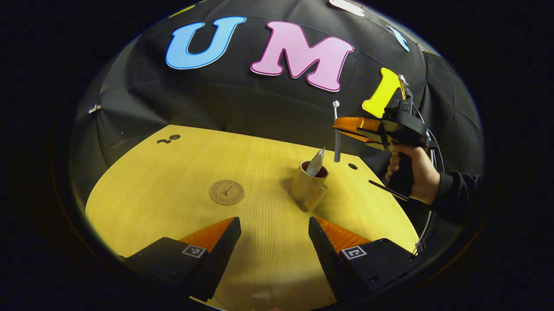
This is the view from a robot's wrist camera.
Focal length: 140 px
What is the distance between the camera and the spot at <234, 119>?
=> 57.3 cm
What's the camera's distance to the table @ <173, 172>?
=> 32.6 cm
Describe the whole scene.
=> A fisheye view shows a light wooden table in front of a black fabric backdrop with large colourful letters on it. A cup holding a slender object and a round coaster-like disc are on the table. Gripper jaws with orange parts reach in from the bottom, and a person's hand holds another gripper device on the right.
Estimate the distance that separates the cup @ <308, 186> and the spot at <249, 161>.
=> 23.6 cm
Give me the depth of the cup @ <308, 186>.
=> 32.4 cm
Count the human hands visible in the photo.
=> One hand.
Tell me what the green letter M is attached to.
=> The M is pink, on a black backdrop.
